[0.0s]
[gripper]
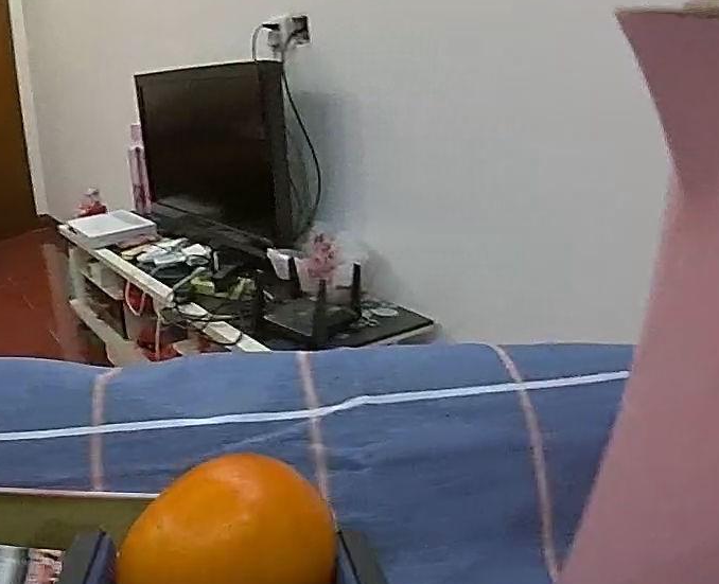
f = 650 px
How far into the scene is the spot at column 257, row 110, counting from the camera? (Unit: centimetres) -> 149.3 cm
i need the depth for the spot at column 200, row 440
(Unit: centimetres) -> 25.0 cm
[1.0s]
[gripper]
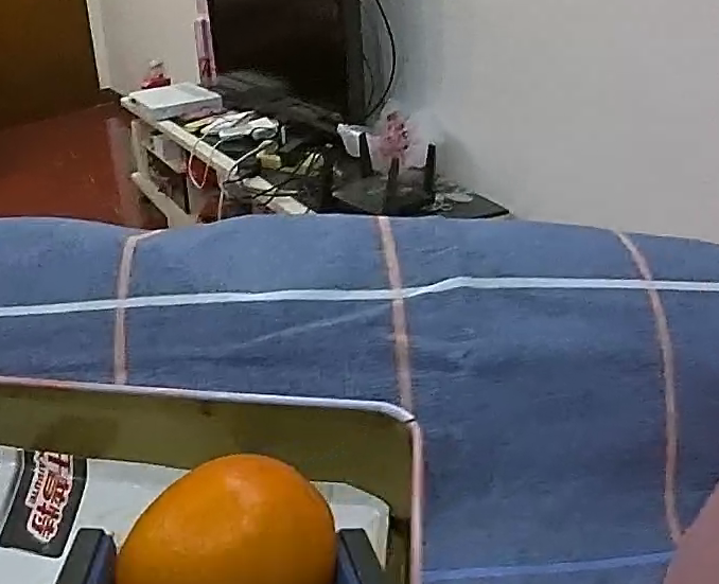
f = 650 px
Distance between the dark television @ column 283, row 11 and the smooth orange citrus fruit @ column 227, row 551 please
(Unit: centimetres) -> 165.0 cm
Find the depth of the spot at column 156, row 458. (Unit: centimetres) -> 18.4 cm
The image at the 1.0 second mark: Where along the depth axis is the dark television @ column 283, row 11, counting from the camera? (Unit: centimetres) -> 155.4 cm
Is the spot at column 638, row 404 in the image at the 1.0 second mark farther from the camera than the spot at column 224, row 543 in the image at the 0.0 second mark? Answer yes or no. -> yes
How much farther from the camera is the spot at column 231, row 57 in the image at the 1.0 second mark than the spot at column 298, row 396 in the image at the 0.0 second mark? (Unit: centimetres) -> 161.3 cm
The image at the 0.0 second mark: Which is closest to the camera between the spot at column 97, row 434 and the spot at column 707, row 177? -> the spot at column 707, row 177
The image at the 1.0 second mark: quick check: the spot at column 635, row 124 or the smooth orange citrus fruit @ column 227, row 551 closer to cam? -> the smooth orange citrus fruit @ column 227, row 551
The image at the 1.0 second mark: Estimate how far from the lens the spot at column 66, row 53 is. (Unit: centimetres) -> 385.1 cm
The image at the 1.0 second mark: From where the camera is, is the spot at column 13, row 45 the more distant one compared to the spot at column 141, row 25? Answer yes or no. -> yes
